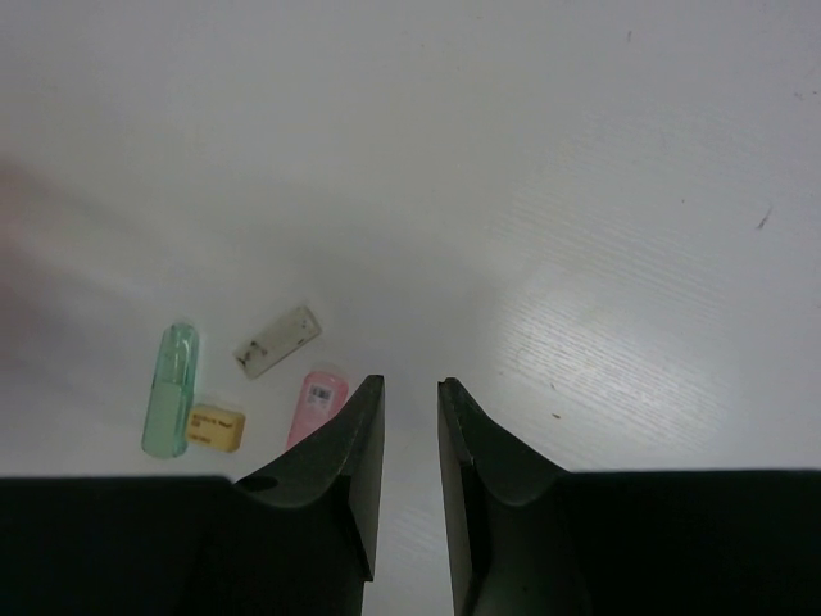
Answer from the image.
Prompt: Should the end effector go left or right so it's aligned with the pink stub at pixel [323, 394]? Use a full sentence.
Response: Compared with the jaws, the pink stub at pixel [323, 394] is off to the left.

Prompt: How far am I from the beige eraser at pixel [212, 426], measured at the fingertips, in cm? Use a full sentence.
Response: Measured at the fingertips, my distance to the beige eraser at pixel [212, 426] is 21 centimeters.

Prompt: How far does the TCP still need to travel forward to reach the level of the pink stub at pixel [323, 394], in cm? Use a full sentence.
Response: In the gripper's forward direction, the gap from the tips to the pink stub at pixel [323, 394] measures 8 centimeters.

